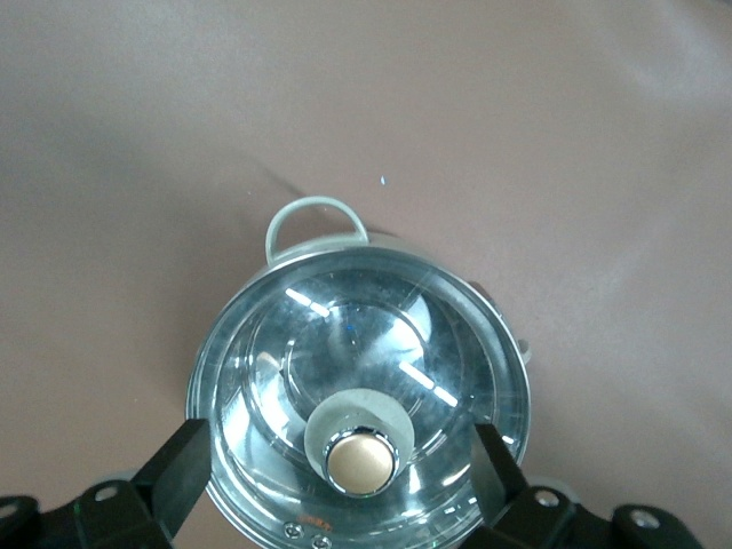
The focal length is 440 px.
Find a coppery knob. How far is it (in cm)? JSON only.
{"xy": [360, 459], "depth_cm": 24.9}
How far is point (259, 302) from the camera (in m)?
0.30
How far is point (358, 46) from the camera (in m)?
0.40
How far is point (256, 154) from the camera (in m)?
0.41
